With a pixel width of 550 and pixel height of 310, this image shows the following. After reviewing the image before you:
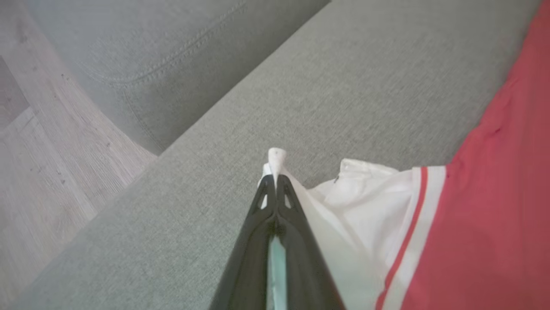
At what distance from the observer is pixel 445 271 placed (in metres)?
0.112

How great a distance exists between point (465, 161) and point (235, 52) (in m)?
0.272

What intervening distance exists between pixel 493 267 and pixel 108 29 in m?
0.411

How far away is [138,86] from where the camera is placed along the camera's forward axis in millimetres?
245

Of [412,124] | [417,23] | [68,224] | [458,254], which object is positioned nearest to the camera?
[458,254]

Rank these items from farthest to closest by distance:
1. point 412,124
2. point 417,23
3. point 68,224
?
point 68,224
point 417,23
point 412,124

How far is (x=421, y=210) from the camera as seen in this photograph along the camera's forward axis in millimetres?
123

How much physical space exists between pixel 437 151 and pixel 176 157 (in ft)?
0.668

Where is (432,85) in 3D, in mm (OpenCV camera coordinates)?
(125, -62, 161)

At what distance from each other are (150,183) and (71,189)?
591 mm

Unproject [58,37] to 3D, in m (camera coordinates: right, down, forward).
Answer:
(-0.292, -0.171, 0.264)

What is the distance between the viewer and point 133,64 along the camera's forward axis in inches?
9.42

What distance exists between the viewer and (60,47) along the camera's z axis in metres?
0.265

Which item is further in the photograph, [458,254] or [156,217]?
[156,217]

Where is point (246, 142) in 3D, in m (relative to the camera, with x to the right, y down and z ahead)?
(-0.023, -0.017, 0.169)

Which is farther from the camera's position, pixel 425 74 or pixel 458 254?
pixel 425 74

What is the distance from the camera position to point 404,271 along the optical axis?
0.117 meters

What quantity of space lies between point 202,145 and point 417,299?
18.0cm

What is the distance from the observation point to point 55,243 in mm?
519

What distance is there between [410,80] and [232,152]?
15.3 centimetres

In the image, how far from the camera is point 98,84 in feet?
0.832

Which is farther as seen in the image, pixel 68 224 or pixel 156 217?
pixel 68 224

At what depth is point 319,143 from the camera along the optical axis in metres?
0.158
